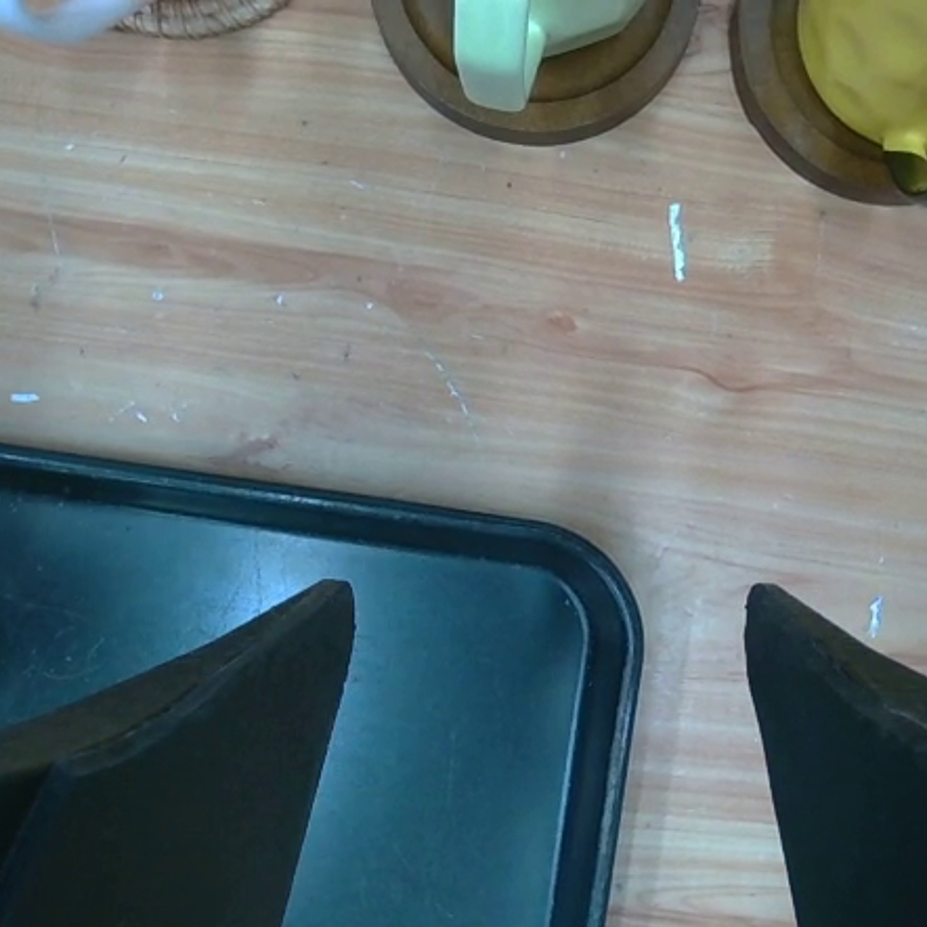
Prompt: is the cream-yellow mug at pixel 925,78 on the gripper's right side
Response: yes

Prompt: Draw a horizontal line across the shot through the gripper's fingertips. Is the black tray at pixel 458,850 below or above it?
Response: below

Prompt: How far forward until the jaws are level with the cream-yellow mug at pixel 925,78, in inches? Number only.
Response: 5.8

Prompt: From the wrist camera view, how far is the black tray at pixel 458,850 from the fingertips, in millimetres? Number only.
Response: 154

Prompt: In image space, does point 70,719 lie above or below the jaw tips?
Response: below

